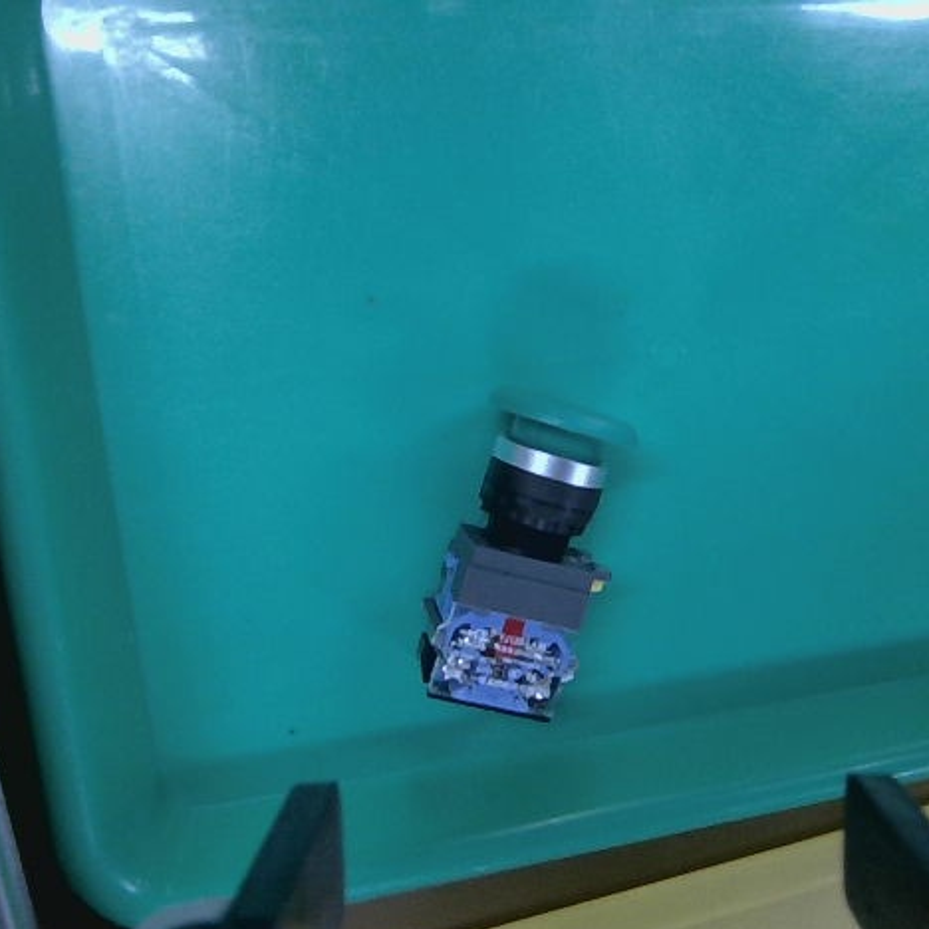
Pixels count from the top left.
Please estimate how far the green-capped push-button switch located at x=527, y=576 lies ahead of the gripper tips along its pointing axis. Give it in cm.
approx. 5.7 cm
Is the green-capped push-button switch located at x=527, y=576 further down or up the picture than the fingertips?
up
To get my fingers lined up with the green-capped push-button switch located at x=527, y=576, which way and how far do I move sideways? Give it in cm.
left 1.0 cm
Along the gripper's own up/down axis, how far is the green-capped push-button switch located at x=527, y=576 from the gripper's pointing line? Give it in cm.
up 2.8 cm
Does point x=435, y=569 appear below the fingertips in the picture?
no
